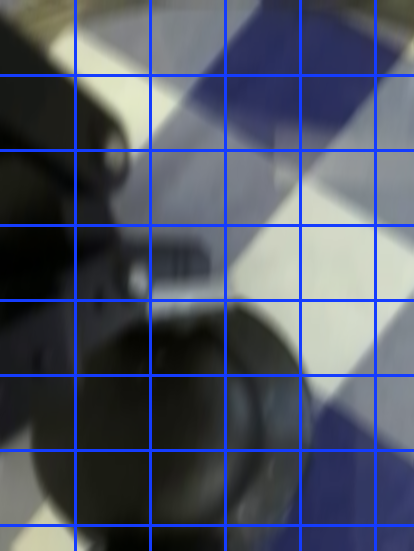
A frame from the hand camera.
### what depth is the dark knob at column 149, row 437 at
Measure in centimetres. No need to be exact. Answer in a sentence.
The dark knob at column 149, row 437 has a depth from the camera of 16 cm.

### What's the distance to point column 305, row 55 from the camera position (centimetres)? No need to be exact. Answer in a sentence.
Point column 305, row 55 sits 23 cm from the camera.

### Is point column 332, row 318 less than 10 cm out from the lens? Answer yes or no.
No

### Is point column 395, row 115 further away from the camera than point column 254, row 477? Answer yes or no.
Yes

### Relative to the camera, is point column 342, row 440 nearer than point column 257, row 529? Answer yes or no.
No

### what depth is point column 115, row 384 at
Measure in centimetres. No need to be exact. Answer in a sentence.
Point column 115, row 384 lies at roughly 16 cm from the camera.

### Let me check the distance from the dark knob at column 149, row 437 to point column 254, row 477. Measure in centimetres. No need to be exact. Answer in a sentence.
Taking depth into account, the dark knob at column 149, row 437 and point column 254, row 477 are 2 cm apart.

